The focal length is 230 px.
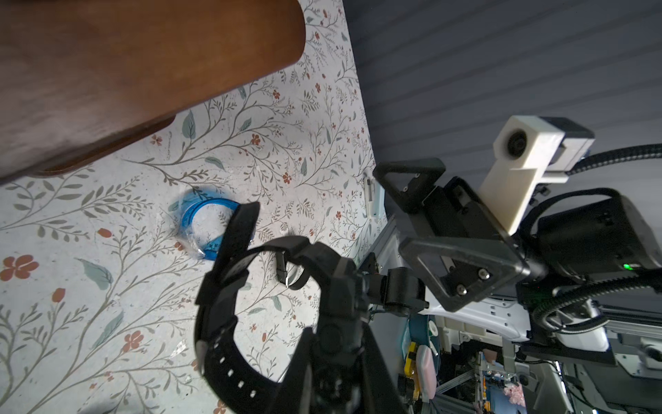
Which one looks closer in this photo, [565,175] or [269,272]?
[565,175]

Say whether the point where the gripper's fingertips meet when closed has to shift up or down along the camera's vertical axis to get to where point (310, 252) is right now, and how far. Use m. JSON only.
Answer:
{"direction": "up", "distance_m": 0.033}

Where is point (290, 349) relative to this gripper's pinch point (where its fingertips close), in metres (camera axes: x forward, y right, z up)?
(0.268, -0.063, -0.159)

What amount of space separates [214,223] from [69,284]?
0.402 ft

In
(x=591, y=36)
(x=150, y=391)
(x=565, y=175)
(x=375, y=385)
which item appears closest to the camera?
(x=375, y=385)

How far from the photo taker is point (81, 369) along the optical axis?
18.1 centimetres

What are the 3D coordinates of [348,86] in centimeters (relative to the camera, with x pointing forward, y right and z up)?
(58.2, 4.5, 28.2)

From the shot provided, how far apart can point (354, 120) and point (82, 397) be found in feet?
1.962

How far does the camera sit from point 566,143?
0.513ft

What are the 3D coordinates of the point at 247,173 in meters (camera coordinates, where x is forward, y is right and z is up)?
(0.319, -0.115, 0.043)

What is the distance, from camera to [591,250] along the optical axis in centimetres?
18.1

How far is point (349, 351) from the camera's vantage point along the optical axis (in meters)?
0.073

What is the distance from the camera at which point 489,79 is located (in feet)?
1.778

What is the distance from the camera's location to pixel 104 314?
19.4 centimetres

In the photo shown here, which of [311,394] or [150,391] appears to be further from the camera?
[150,391]

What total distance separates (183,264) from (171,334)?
6.4 centimetres

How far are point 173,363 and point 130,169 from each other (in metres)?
0.182

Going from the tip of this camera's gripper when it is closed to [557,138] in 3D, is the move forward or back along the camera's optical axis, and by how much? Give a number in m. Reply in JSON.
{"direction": "forward", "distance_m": 0.058}

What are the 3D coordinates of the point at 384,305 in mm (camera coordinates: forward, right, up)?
(427, 98, -170)

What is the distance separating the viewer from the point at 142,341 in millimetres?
214

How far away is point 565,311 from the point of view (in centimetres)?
22.4

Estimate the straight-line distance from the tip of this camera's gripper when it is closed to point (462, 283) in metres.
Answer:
0.132

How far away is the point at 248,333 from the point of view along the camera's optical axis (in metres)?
0.305

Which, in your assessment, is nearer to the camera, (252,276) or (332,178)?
(252,276)

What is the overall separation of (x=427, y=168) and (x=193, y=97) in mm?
198

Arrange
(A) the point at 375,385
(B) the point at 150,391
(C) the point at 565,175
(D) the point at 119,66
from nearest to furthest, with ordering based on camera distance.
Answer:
(A) the point at 375,385
(D) the point at 119,66
(C) the point at 565,175
(B) the point at 150,391

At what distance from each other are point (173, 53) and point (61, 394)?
0.801 ft
